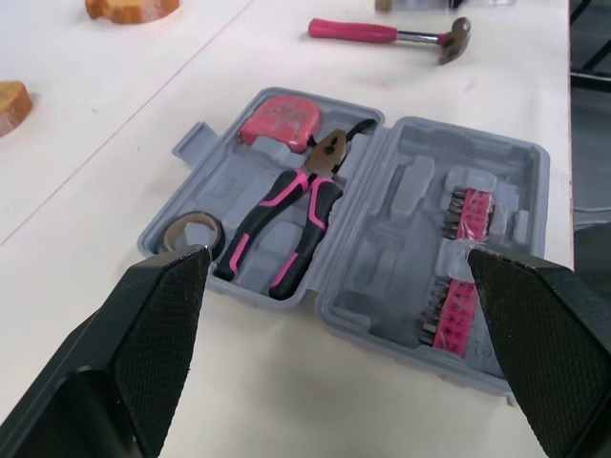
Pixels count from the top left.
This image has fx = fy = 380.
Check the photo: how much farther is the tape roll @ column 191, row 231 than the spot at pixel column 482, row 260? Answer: Relative to the camera, the tape roll @ column 191, row 231 is deeper than the spot at pixel column 482, row 260 by 167 mm.
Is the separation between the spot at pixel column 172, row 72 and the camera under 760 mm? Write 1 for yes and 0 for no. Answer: 1
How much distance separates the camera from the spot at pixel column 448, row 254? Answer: The picture puts the spot at pixel column 448, row 254 at a depth of 239 mm.
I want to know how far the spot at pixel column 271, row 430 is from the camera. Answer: The distance between the lens and the spot at pixel column 271, row 430 is 194 mm.
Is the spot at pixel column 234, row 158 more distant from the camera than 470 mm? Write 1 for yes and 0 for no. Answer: 0
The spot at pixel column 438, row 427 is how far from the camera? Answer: From where the picture was taken, the spot at pixel column 438, row 427 is about 192 mm away.
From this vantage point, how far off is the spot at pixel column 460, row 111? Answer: The camera is separated from the spot at pixel column 460, row 111 by 343 mm.
